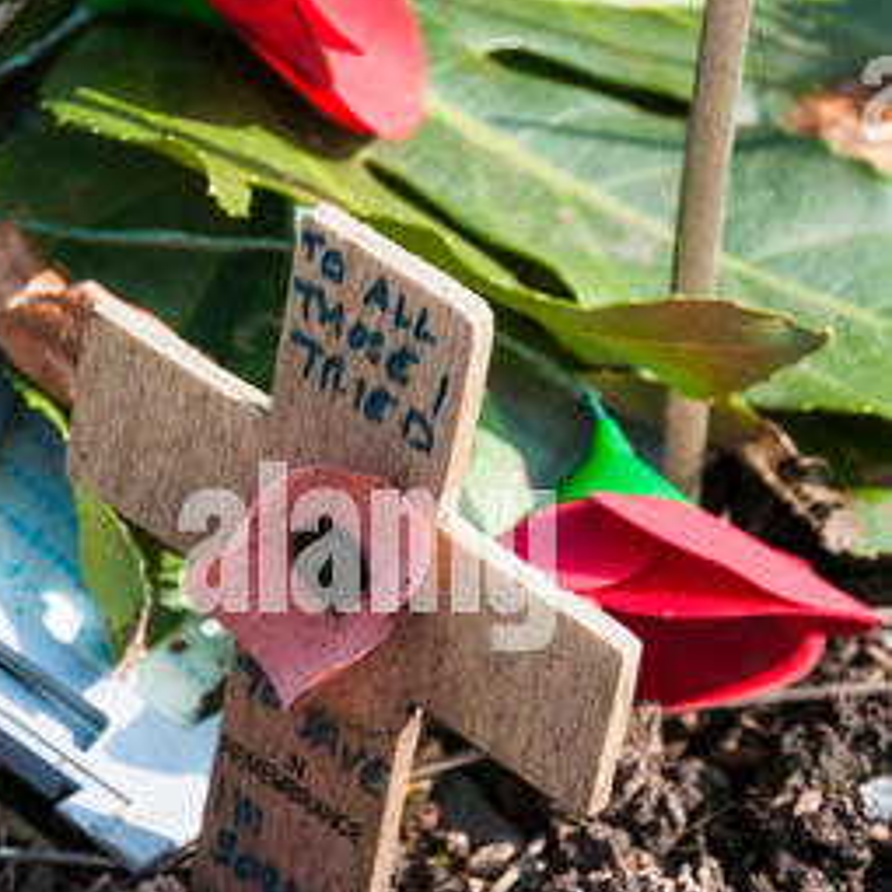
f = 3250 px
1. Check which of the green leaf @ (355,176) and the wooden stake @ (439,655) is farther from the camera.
The green leaf.
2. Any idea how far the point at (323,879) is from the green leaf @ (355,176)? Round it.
10 centimeters.
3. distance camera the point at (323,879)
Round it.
37 centimeters.
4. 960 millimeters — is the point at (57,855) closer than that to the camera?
Yes.
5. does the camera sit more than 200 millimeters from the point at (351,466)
Yes.
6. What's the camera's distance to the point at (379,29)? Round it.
41 centimeters.
